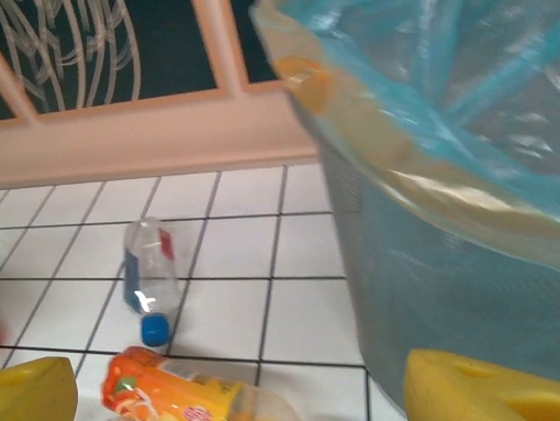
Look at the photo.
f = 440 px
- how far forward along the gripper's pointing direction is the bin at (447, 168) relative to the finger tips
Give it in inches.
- 2.7 inches.
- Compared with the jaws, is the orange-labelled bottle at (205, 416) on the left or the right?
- Left.
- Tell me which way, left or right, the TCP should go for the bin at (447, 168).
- Right.
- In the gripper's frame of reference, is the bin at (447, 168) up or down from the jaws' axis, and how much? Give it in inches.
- Up 0.9 inches.
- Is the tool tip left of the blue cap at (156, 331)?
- No.
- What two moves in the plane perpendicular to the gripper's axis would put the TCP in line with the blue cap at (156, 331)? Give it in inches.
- Left 2.9 inches, down 8.9 inches.
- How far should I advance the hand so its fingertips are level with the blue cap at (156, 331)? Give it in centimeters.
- 27.0 centimeters.
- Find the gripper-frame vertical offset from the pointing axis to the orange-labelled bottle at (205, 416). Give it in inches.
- Down 8.5 inches.
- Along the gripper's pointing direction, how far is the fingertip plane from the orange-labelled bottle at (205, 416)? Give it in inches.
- 6.5 inches.
